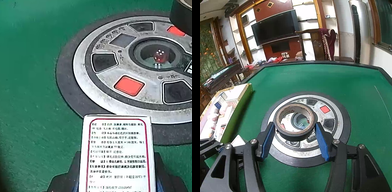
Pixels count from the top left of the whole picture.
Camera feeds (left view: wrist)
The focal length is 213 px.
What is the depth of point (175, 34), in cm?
26.0
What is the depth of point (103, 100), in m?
0.194
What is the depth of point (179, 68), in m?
0.215
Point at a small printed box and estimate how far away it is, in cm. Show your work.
Location: (118, 161)
Opposite edges: (80, 162), (154, 162)
Span in pixels = 154 - 80 = 74 px
True span ≈ 3.4 cm
Distance from the camera = focal length * true span / span in pixels = 213 * 3.4 / 74 = 9.8 cm
